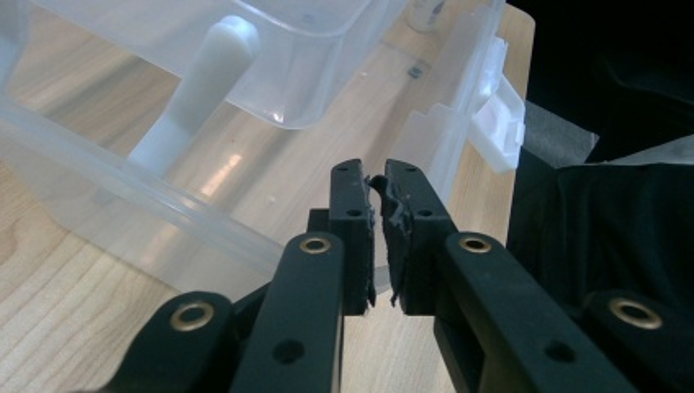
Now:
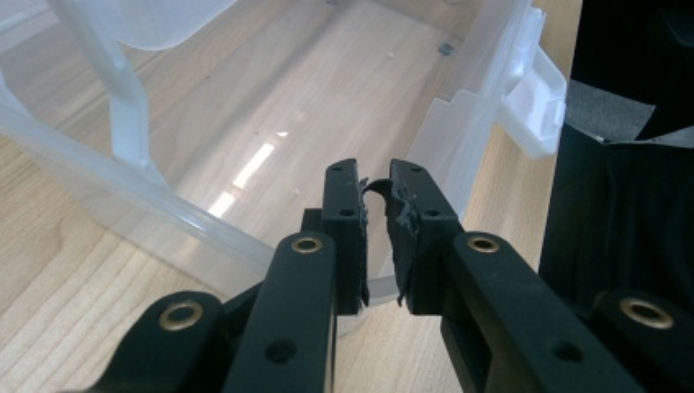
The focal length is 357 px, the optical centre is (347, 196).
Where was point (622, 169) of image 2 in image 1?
[571, 189]
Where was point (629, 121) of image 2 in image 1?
[571, 152]
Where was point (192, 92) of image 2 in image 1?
[166, 97]
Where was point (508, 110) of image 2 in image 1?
[476, 127]
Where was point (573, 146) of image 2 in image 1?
[527, 167]
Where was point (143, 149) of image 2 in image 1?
moved
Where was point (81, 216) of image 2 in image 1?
[39, 218]
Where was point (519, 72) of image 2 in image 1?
[487, 92]
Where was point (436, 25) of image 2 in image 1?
[405, 50]
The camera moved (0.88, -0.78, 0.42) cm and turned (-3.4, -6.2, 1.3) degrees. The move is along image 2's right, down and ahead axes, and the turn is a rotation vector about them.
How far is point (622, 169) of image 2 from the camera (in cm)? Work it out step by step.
Same point in image 1: (571, 189)
Lens distortion: small
Without the rotation = (571, 189) rotated by (3.4, 6.2, -1.3) degrees = (629, 160)
Shift in y = 160 - 169 = -9 px, too small to triangulate
Depth ≈ 29.9 cm
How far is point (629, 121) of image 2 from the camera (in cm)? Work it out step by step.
Same point in image 1: (571, 152)
Lens distortion: small
Without the rotation = (571, 152) rotated by (3.4, 6.2, -1.3) degrees = (630, 120)
Shift in x = 630 - 629 = 1 px, too small to triangulate
Depth ≈ 135.2 cm
